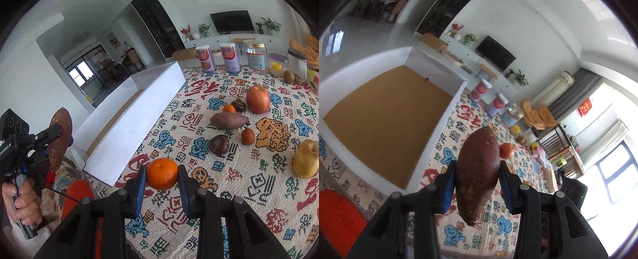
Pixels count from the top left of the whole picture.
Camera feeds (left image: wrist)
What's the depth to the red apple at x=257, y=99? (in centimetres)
19.9 centimetres.
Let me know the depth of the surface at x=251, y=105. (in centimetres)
22.3 centimetres.
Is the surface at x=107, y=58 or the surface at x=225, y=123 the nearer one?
The surface at x=225, y=123.
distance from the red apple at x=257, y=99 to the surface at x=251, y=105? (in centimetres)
2.6 centimetres.
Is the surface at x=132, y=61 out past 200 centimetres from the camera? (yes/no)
Yes.
